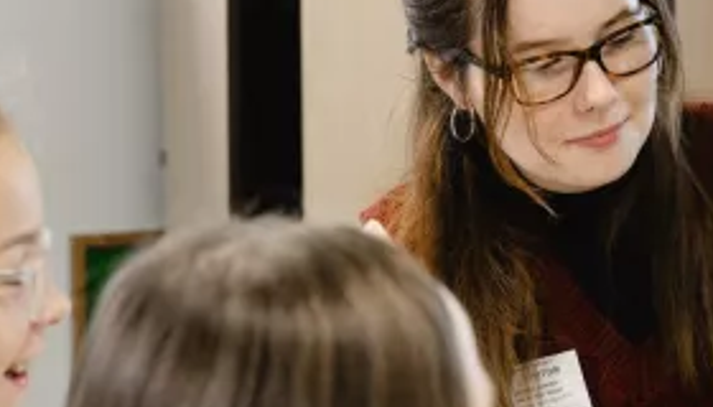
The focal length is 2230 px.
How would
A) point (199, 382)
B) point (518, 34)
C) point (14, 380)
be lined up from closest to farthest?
point (199, 382), point (14, 380), point (518, 34)

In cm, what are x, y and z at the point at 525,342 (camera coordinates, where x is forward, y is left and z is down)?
(196, -15, 12)

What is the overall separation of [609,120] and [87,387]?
875 millimetres

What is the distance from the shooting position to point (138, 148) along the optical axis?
158 inches

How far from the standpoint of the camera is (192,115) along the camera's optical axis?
149 inches

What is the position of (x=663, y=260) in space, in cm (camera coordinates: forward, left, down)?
(198, -27, 5)

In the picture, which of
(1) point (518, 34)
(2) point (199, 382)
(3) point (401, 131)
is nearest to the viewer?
(2) point (199, 382)

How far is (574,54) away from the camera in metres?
1.89

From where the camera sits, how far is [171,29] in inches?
152

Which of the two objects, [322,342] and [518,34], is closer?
[322,342]

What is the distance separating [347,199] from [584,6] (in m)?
1.51

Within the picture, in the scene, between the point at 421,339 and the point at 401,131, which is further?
the point at 401,131

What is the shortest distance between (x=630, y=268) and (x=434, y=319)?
92cm

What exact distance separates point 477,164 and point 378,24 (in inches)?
50.3

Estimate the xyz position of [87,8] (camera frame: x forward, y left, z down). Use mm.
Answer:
(3955, 472, -342)

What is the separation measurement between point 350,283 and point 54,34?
2.90 meters

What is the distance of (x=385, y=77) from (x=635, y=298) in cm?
133

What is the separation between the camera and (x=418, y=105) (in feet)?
6.75

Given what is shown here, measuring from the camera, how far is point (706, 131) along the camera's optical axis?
2.04 metres

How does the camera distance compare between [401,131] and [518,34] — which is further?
[401,131]

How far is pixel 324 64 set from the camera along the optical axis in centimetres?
336

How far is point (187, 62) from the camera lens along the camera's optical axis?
3790 millimetres

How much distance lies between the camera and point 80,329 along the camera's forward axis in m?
3.91
